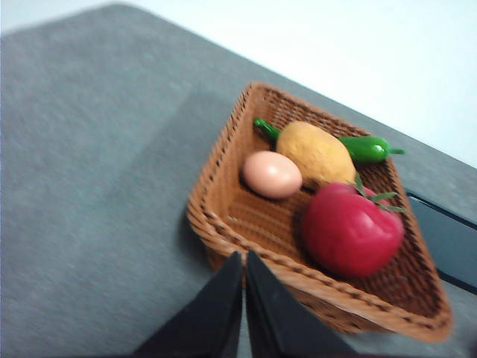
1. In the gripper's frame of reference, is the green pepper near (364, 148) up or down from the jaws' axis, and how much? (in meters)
down by 0.033
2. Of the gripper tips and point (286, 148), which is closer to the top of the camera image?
point (286, 148)
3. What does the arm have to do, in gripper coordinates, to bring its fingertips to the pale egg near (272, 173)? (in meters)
right by 0.025; down by 0.032; forward by 0.187
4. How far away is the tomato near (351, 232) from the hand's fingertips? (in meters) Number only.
0.146
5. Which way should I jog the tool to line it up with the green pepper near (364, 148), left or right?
right
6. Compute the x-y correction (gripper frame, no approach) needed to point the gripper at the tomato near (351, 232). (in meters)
right by 0.077; down by 0.051
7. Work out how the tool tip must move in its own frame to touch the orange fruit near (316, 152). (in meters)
right by 0.072; down by 0.023; forward by 0.225
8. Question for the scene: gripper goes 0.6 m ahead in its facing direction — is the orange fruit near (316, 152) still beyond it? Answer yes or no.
no
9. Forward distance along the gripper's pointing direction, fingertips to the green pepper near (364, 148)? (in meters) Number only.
0.278
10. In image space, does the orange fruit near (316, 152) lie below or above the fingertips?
above
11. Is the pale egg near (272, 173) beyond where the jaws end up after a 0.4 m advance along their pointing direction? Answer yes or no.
no
